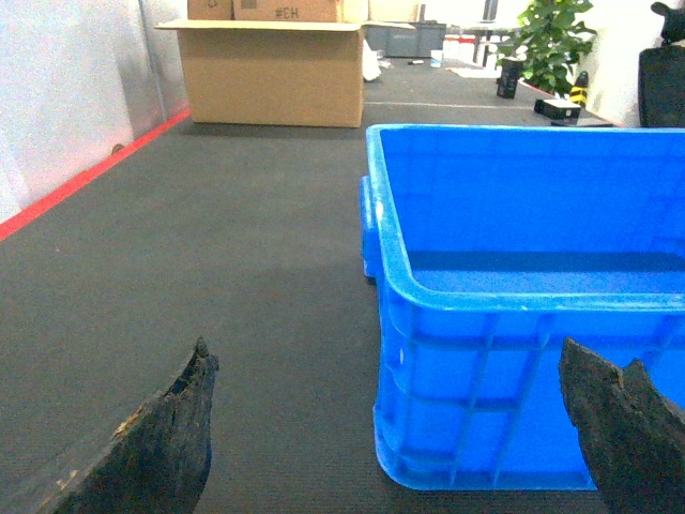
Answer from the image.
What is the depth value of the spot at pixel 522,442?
269 millimetres
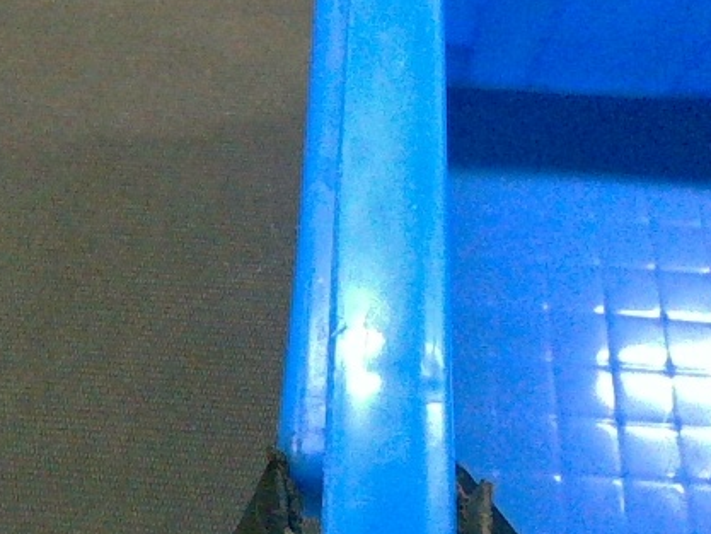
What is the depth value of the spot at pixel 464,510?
80 millimetres
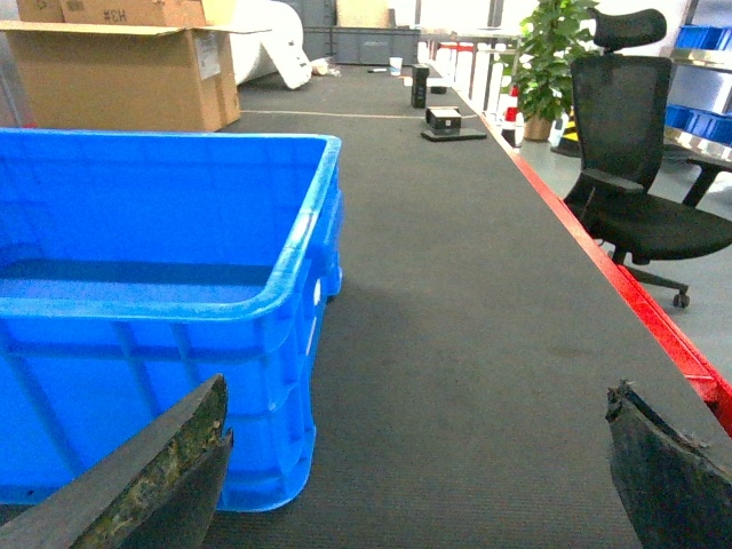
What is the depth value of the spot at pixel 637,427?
88 millimetres
